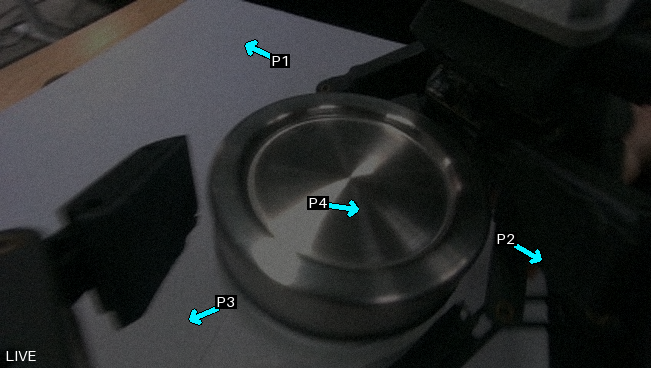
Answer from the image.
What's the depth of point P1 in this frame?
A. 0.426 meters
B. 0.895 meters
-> A. 0.426 meters
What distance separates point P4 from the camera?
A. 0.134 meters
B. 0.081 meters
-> B. 0.081 meters
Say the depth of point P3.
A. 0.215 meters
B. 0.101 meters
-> A. 0.215 meters
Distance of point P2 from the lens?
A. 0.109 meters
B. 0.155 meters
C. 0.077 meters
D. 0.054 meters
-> C. 0.077 meters
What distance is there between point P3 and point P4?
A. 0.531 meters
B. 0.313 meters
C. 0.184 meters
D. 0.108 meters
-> C. 0.184 meters
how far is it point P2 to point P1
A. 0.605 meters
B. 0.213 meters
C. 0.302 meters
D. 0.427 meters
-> D. 0.427 meters
